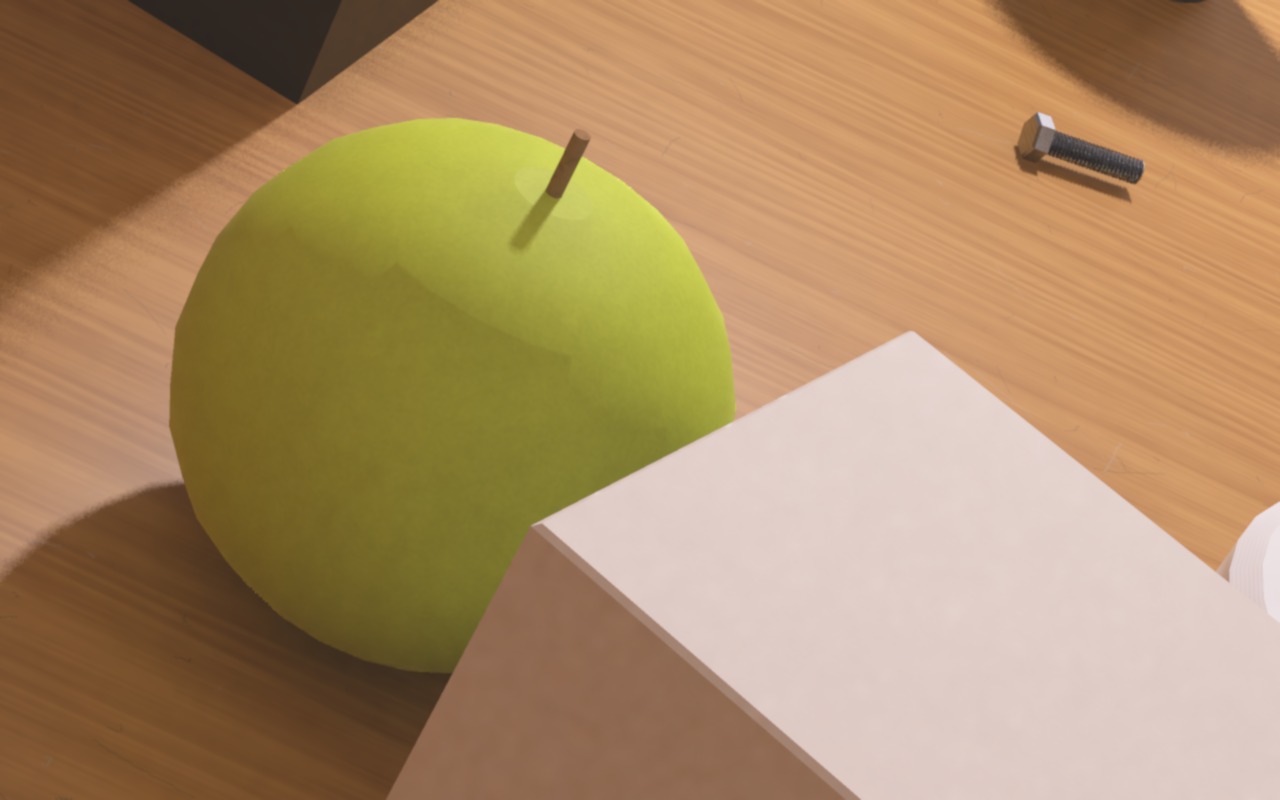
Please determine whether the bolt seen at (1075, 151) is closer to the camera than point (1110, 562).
No
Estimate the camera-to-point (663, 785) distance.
Roughly 342 mm
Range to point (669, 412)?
Roughly 407 mm
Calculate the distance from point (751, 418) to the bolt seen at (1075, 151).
Roughly 302 mm
